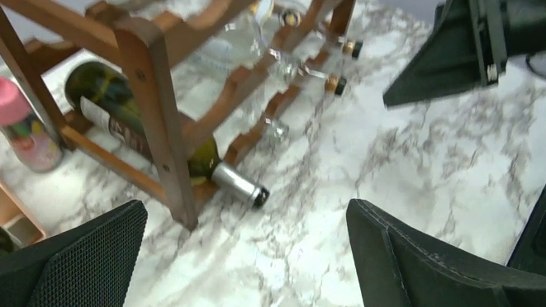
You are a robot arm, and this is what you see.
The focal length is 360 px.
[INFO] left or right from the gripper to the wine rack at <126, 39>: left
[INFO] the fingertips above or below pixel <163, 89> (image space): below
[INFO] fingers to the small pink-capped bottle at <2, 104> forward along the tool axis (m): 0.202
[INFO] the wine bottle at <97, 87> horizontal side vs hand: left
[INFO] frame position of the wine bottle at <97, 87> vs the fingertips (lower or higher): higher
